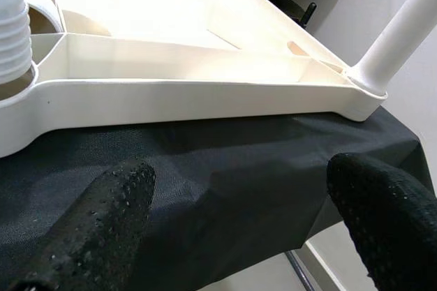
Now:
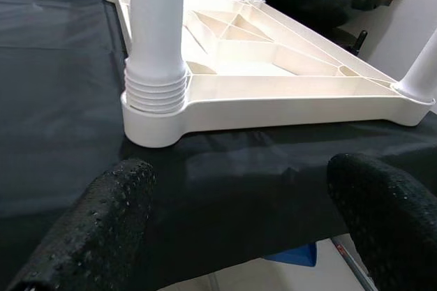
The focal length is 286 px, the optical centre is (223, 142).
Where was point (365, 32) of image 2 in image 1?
[314, 4]
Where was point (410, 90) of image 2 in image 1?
[364, 79]
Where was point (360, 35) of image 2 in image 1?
[309, 8]
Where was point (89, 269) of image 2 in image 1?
on the gripper
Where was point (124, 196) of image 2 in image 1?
on the gripper
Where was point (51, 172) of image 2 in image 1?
out of view
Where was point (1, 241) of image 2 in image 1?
out of view
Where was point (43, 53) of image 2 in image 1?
out of view
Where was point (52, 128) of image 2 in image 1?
out of view
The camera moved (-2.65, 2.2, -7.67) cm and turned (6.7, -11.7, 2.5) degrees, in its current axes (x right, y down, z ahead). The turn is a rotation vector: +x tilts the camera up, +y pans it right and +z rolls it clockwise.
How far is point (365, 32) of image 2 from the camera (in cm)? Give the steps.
In image 1: (314, 4)
Lens distortion: small
With the camera's turn undone = (314, 4) rotated by (-6.7, 11.7, -2.5) degrees = (371, 28)
Disparity in x = 371 - 365 = 6 px, too small to triangulate
Estimated depth: about 66.0 cm
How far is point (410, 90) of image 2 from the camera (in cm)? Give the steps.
In image 1: (364, 79)
Lens distortion: small
With the camera's turn undone = (364, 79) rotated by (-6.7, 11.7, -2.5) degrees = (439, 99)
Disparity in x = 439 - 410 = 29 px
Pixels from centre = 439 - 223 = 216 px
Depth = (focal length * move right - pixels from centre * move ahead) / disparity = (286 * (-2.65) - 216 * (-7.67)) / 29 = (-757.9 - (-1656.72)) / 29 = 898.82 / 29 = 31.0 cm
